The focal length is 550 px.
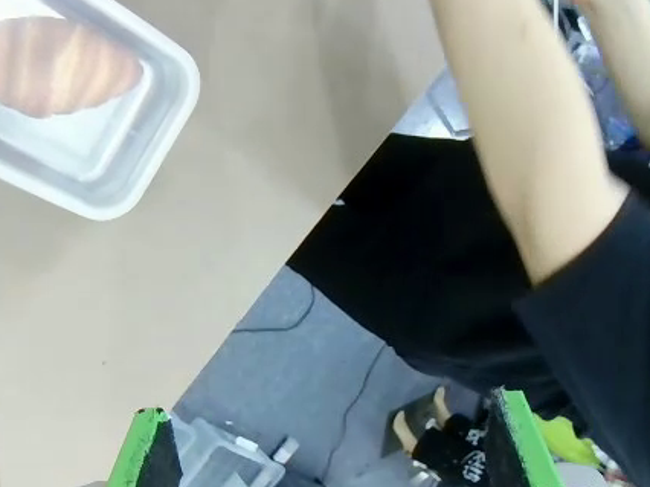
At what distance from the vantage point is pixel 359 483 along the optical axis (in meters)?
2.401

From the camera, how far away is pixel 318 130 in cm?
51.7

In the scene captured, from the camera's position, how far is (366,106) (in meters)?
0.540

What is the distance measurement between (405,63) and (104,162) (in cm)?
31.4

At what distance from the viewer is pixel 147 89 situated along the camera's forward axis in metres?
0.404

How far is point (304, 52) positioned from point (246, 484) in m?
1.734

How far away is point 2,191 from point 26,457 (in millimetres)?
253

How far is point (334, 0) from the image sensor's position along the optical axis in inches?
18.81

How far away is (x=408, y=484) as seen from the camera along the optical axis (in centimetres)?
269.0

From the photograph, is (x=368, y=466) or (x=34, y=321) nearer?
(x=34, y=321)

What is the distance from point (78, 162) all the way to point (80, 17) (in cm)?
11.2

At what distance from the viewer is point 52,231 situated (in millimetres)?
400

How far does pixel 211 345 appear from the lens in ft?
1.732

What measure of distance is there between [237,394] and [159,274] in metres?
1.406

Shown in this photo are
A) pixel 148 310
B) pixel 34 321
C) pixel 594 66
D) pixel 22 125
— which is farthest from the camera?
pixel 594 66

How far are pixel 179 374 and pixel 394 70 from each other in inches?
14.55

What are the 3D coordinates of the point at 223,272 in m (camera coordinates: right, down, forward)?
(-0.094, 0.026, 0.510)

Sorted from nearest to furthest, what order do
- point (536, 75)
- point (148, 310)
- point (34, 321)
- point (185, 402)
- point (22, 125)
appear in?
point (536, 75), point (22, 125), point (34, 321), point (148, 310), point (185, 402)

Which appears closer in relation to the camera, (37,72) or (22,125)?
(37,72)

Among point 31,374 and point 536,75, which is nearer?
point 536,75

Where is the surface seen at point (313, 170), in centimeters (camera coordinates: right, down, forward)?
(-1.1, -7.0, 53.0)

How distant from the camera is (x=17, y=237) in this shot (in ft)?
1.259

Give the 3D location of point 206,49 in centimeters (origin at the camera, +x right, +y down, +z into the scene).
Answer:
(-9.5, -15.8, 42.6)
